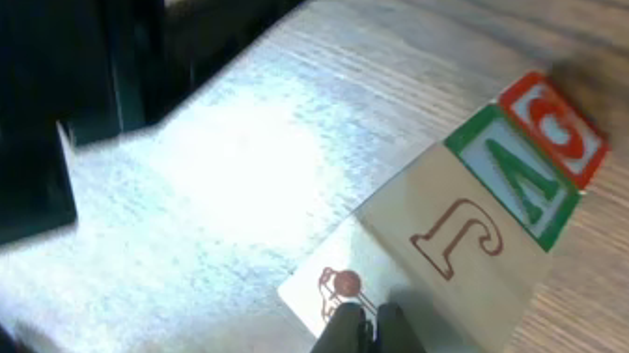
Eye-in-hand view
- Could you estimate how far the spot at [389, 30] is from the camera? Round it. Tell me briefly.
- The camera is 19 cm from the spot at [389, 30].
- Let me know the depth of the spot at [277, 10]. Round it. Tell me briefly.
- Looks like 14 cm.
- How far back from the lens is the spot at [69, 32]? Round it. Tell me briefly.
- Around 9 cm.
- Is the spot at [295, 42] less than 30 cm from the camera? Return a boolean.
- True
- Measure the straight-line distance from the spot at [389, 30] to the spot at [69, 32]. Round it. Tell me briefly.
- Around 12 cm.
